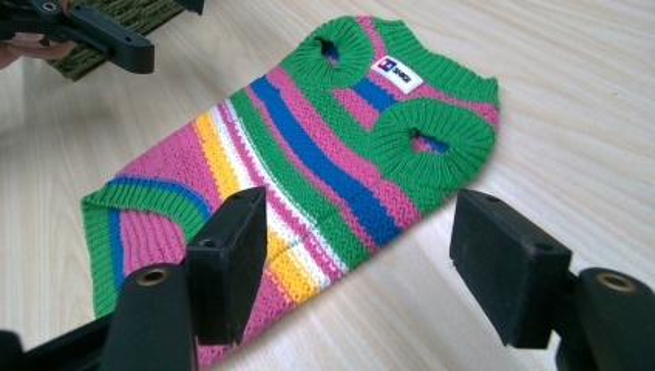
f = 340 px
How far away does the surface at (227,221) sit from the point where this was shot?

79mm

What's the range from the camera to the surface at (159,125)?

272mm

What's the z-distance of the surface at (223,285) from the camera?

68mm

How long would a straight line from the surface at (263,81) to the surface at (159,125) be?

95mm

So how far away from us is the surface at (254,64) in this picture?

278mm

What's the 3D distance the surface at (254,64) to the surface at (227,221)?

230mm

What distance is the surface at (539,282) from the camera at?

68mm

